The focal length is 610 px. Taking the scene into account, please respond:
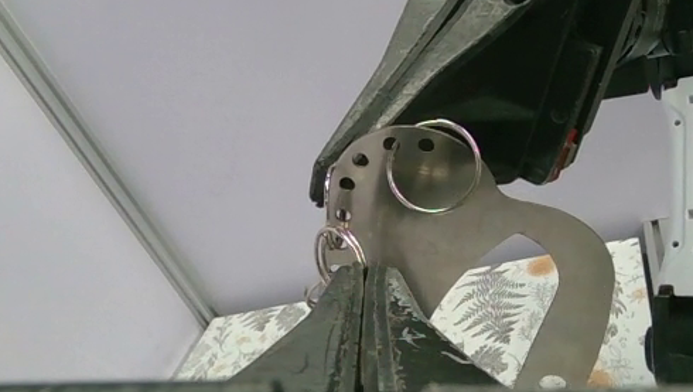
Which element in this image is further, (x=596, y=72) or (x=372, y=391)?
(x=596, y=72)

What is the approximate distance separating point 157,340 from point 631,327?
713 millimetres

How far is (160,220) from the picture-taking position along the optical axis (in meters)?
1.004

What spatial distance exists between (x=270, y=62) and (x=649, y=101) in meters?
0.461

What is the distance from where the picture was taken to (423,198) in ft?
0.549

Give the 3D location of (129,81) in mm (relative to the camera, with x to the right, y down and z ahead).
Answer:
(-302, -160, 869)

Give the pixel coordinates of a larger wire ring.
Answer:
(433, 166)

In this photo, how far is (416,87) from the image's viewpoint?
0.168m

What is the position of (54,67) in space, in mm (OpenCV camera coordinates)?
(-416, -184, 893)

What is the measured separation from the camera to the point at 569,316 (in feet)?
0.517

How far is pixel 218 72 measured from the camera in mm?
820

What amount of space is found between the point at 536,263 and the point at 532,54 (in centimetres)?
65.1

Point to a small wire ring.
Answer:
[337, 248]

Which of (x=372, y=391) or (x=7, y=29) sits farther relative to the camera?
(x=7, y=29)

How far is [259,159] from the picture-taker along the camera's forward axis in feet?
2.883

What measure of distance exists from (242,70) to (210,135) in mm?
122

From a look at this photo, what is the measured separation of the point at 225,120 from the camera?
86.0 cm

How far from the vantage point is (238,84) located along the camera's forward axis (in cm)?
82.2

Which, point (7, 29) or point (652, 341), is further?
point (7, 29)
